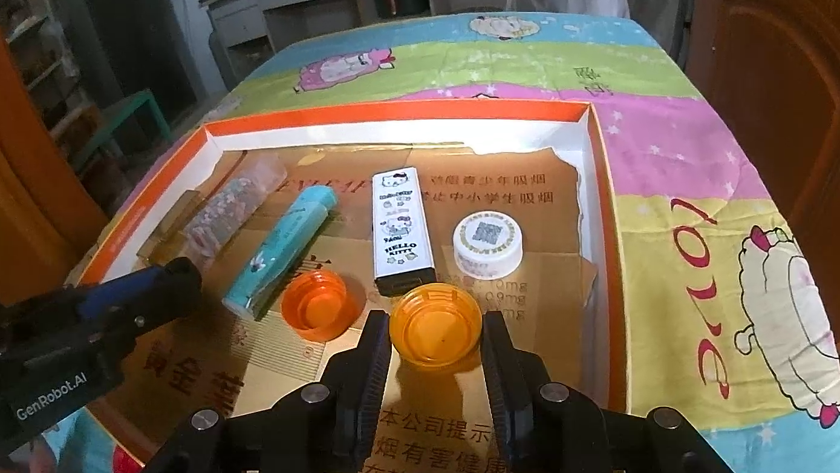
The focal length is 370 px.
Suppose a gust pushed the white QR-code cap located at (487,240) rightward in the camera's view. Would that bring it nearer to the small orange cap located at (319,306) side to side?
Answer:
no
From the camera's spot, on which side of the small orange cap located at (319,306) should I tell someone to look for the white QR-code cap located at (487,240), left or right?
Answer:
right
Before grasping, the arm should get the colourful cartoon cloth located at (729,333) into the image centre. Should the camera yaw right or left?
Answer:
right
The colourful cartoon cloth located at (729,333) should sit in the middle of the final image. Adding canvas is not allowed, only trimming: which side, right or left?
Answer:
left
